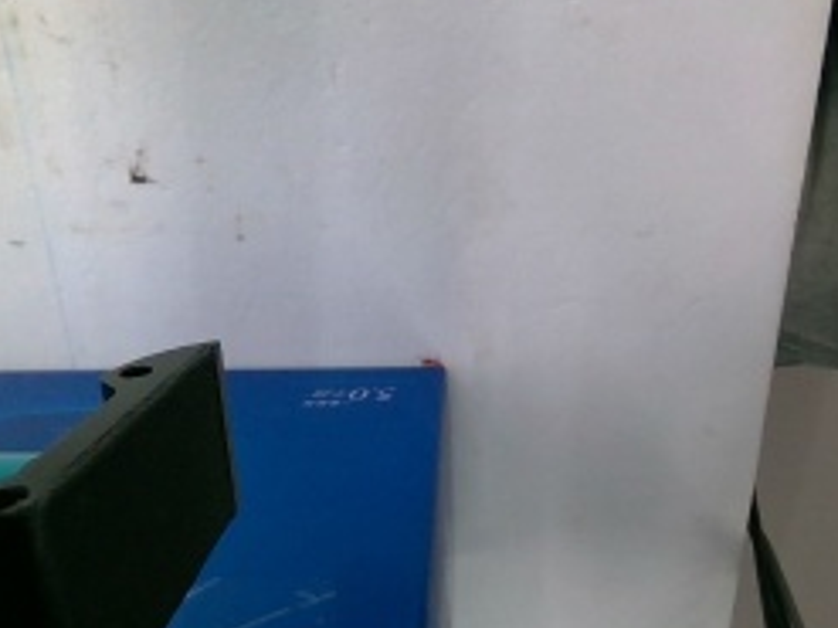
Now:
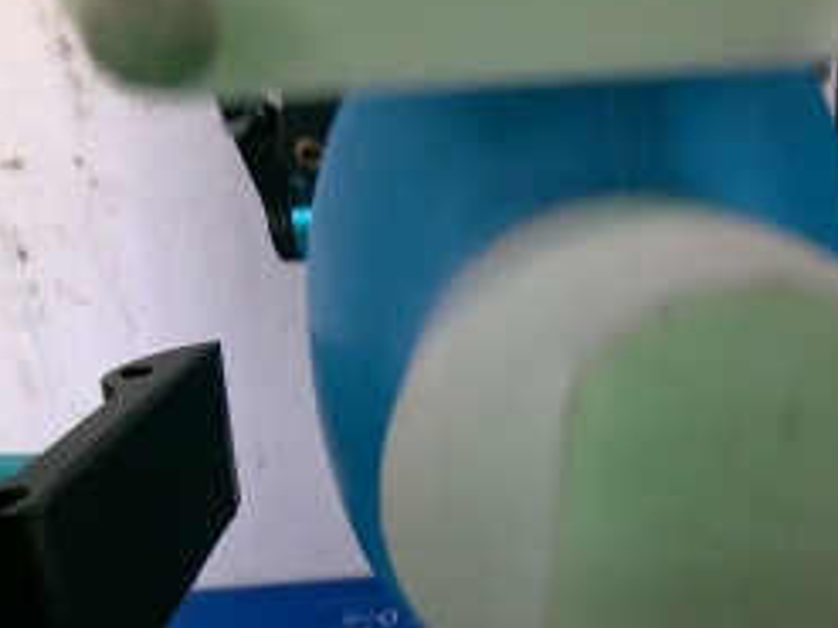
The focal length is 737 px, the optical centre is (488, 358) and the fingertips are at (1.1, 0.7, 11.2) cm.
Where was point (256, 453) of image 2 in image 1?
[236, 227]
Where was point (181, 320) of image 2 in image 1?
[168, 73]
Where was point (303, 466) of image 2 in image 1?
[285, 244]
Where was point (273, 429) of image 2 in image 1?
[254, 202]
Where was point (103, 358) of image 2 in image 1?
[84, 111]
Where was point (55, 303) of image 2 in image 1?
[37, 40]
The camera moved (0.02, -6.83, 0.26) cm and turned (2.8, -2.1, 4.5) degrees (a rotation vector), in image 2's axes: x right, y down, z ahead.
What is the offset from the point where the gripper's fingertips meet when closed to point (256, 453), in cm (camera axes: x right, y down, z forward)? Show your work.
Match in image 1: (236, 227)
Lens distortion: small
Corrected for the turn = (236, 227) rotated by (-2.8, 2.1, -4.5) degrees = (259, 284)
Disparity in y = 284 - 453 = -169 px
Pixels from centre = 284 - 358 = -74 px
Depth = (focal length · move down - pixels from centre · move ahead) / disparity = (737 · (-6.83) - (-74) · 0.26) / (-169) = (-5033.71 - (-19.24)) / (-169) = -5014.47 / (-169) = 29.7 cm
Right of the camera = (x - centre x) · depth / focal length = (256 - 488) · 29.7 / 737 = -9.3 cm
Down from the camera = (y - centre y) · depth / focal length = (453 - 358) · 29.7 / 737 = 3.8 cm
From the fingertips = (right, down, depth) - fingertips = (-9.3, 3.8, 29.7) - (1.1, 0.7, 11.2) = (-10.4, 3.1, 18.5) cm
If I closed now, would that point be between the fingertips? no
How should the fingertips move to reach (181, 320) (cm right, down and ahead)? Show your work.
Match in image 1: (168, 73)
Lens distortion: small
Corrected for the turn = (168, 73) rotated by (-2.8, 2.1, -4.5) degrees = (185, 142)
Disparity in y = 142 - 320 = -178 px
Pixels from centre = 142 - 358 = -216 px
Depth = (focal length · move down - pixels from centre · move ahead) / disparity = (737 · (-6.83) - (-216) · 0.26) / (-178) = (-5033.71 - (-56.16)) / (-178) = -4977.55 / (-178) = 28.0 cm
Right of the camera = (x - centre x) · depth / focal length = (181 - 488) · 28.0 / 737 = -11.7 cm
Down from the camera = (y - centre y) · depth / focal length = (320 - 358) · 28.0 / 737 = -1.4 cm
From the fingertips = (right, down, depth) - fingertips = (-11.7, -1.4, 28.0) - (1.1, 0.7, 11.2) = (-12.8, -2.1, 16.8) cm
If I closed now, would that point be between the fingertips? no
